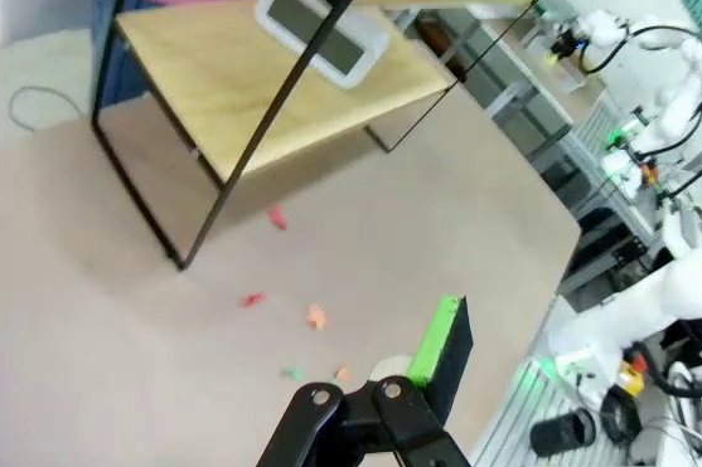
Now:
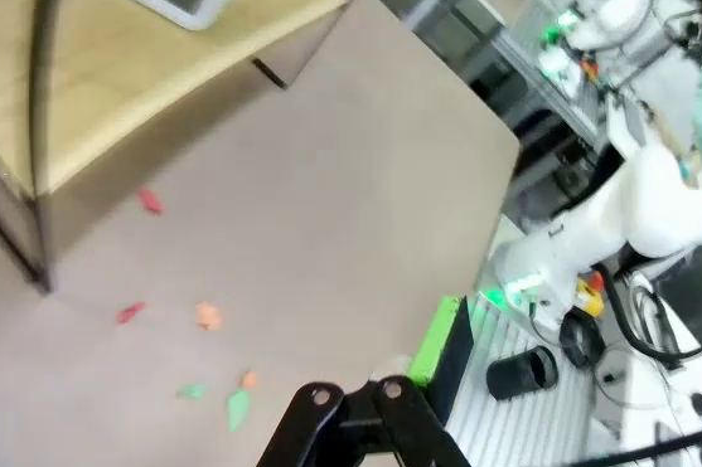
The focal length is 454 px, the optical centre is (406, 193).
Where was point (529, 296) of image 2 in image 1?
[577, 368]
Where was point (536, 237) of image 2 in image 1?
[587, 314]
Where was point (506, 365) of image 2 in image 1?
[549, 425]
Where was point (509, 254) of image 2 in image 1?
[562, 328]
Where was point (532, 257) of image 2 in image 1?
[583, 331]
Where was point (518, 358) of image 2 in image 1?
[561, 418]
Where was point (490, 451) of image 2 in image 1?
out of view
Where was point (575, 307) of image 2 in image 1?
[617, 386]
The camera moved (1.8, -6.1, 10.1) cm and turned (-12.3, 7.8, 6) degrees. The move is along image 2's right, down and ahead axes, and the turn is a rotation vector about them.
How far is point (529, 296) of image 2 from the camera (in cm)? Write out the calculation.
Match in image 1: (577, 368)
Lens distortion: too large to triangulate
Estimated depth ≈ 76.7 cm
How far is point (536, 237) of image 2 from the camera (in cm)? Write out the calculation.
Match in image 1: (587, 314)
Lens distortion: too large to triangulate
Estimated depth ≈ 78.1 cm
